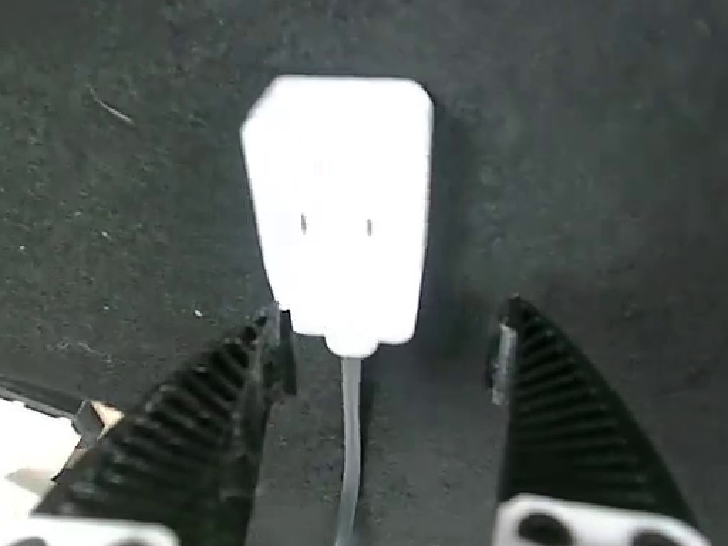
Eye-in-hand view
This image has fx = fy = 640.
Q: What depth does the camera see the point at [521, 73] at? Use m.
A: 0.114 meters.
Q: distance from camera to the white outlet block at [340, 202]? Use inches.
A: 4.7 inches.
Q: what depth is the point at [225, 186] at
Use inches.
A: 5.4 inches.
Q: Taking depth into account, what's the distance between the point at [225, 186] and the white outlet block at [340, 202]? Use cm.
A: 3.3 centimeters.
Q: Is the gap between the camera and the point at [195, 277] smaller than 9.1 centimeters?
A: No.
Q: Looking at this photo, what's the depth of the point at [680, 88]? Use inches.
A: 4.5 inches.
